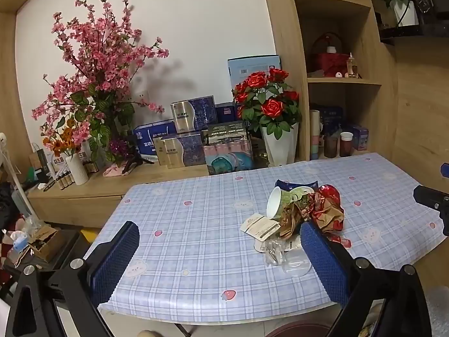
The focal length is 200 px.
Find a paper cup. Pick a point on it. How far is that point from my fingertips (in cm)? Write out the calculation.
Where the fingertips would meet: pixel (217, 216), depth ≈ 13.1 cm
Paper cup: pixel (279, 199), depth ≈ 47.3 cm
Forward = object depth - fingertip depth = 47.3 - 13.1 = 34.2 cm
Right of the fingertips ≈ 15.3 cm
Down from the fingertips ≈ 5.4 cm
Distance = sqrt(forward^2 + right^2 + down^2) = sqrt(34.2^2 + 15.3^2 + 5.4^2) = 37.9 cm
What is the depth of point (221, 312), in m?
0.312
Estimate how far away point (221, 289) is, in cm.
35.6
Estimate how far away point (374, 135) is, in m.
0.776
